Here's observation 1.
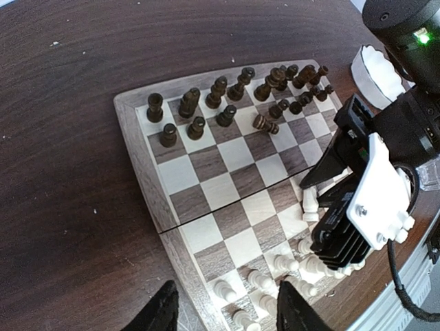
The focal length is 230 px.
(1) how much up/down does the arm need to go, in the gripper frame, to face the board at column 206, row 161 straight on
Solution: 0.5 cm up
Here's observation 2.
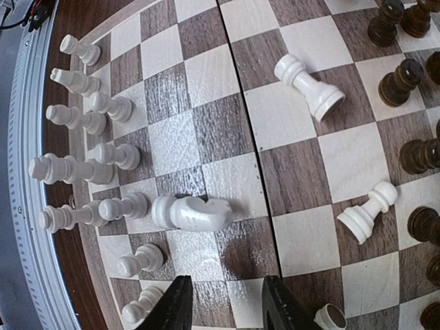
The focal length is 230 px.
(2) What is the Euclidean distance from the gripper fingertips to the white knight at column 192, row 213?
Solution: 3.7 cm
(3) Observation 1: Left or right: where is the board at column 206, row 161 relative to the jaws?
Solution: Left
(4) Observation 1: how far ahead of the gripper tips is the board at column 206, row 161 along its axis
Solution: 14.1 cm
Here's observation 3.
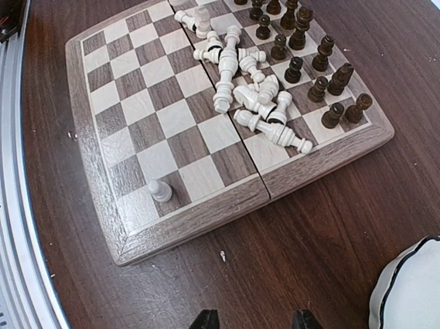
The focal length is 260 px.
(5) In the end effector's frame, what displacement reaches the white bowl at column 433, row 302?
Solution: 18.6 cm right, 10.8 cm down and 7.8 cm forward
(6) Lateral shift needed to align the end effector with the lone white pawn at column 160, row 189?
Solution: 7.3 cm left
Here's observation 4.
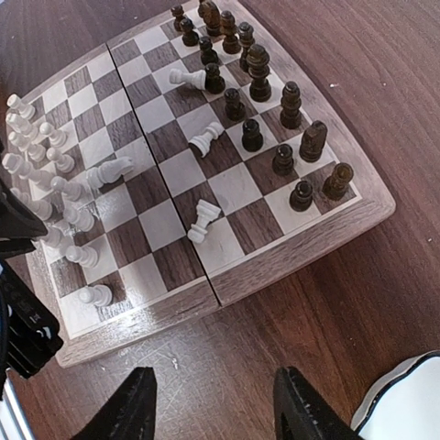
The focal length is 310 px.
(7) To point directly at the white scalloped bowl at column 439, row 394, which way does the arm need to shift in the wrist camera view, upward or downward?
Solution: Down
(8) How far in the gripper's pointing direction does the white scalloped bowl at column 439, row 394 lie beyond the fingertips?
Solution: 2.8 cm
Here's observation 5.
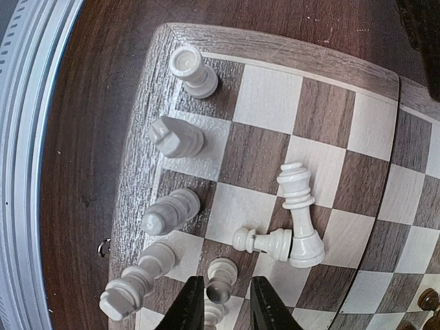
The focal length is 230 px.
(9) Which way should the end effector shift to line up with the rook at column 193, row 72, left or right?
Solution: Left
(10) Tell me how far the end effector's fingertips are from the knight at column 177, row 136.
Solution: 6.7 cm
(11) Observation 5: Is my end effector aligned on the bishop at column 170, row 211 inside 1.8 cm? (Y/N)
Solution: N
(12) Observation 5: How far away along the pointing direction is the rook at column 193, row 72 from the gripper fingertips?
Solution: 2.7 cm
